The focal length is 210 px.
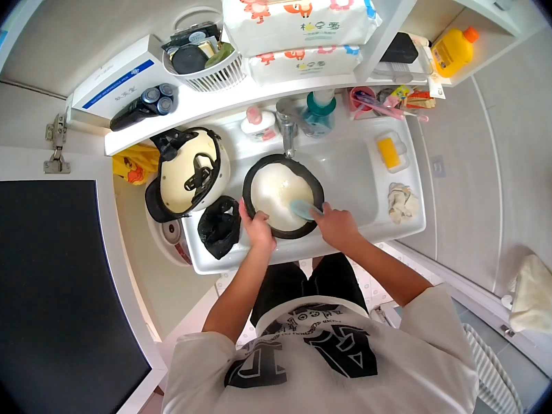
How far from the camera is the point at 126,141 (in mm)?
337

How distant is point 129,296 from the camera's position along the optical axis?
0.341 meters

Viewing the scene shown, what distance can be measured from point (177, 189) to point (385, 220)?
0.689m

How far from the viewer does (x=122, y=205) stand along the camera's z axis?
69.1 centimetres

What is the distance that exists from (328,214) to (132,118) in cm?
47.9

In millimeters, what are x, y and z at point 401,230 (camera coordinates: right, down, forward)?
(427, 82, 636)

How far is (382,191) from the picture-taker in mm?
640

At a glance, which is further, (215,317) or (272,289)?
(272,289)

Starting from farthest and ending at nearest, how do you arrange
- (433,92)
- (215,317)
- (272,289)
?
(272,289), (215,317), (433,92)

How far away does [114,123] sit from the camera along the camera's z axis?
0.297m

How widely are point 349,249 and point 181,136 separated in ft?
1.791

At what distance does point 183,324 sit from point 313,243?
0.786 metres

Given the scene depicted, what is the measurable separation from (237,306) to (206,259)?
28.8cm

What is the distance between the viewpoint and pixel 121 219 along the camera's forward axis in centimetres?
68.3

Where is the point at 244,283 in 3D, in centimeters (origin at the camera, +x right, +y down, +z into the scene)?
(-7.0, 17.1, 45.0)

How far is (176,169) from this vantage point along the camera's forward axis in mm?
626

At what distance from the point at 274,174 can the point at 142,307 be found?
0.761m

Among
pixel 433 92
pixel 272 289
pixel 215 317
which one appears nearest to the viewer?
pixel 433 92

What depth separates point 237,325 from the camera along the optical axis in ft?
1.351

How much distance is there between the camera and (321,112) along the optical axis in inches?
17.61

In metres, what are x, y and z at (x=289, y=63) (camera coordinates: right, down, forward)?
(0.019, -0.191, 0.238)
